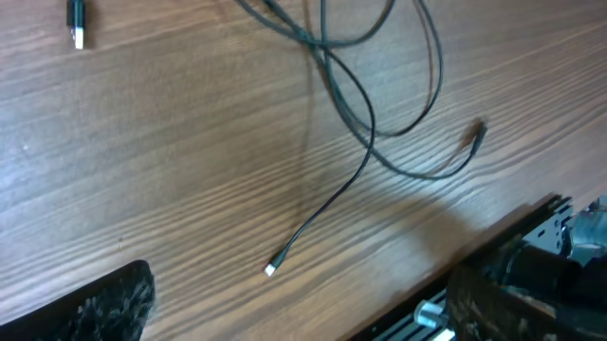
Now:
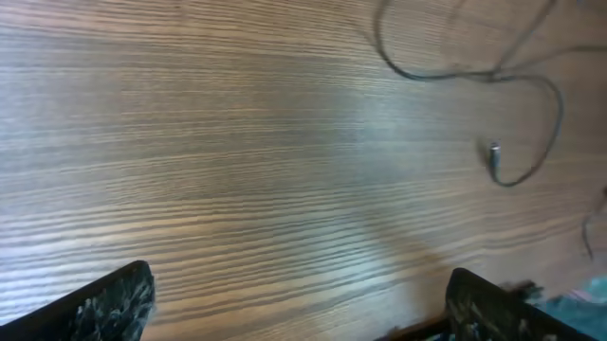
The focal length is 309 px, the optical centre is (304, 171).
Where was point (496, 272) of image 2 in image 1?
[505, 197]
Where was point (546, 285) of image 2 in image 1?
[576, 193]
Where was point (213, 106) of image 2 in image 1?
[67, 130]
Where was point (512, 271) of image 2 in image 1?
[527, 189]
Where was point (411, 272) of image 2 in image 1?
[395, 229]
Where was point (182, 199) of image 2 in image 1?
[78, 238]
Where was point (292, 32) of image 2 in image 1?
[125, 15]
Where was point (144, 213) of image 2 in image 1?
[40, 266]
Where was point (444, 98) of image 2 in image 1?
[358, 23]
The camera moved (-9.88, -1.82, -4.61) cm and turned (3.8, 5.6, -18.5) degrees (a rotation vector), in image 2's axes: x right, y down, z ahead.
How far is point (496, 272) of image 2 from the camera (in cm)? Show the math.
Match in image 1: (505, 197)
Lens distortion: small
Corrected for the turn = (505, 197) rotated by (-3.8, -5.6, 18.5) degrees = (447, 271)
Disparity in x = 447 - 496 = -49 px
Pixels from centre = 447 - 304 = 143 px
Depth = (focal length * move right - pixels from centre * move ahead) / disparity = (309 * (-9.88) - 143 * (-4.61)) / (-49) = (-3052.92 - (-659.23)) / (-49) = -2393.69 / (-49) = 48.9 cm
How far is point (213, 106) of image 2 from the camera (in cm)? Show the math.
Match in image 1: (67, 130)
Lens distortion: small
Corrected for the turn = (67, 130) rotated by (-3.8, -5.6, 18.5) degrees = (44, 65)
Disparity in x = 44 - 213 = -169 px
Pixels from centre = 44 - 304 = -260 px
Depth = (focal length * move right - pixels from centre * move ahead) / disparity = (309 * (-9.88) - (-260) * (-4.61)) / (-169) = (-3052.92 - 1198.6) / (-169) = -4251.52 / (-169) = 25.2 cm
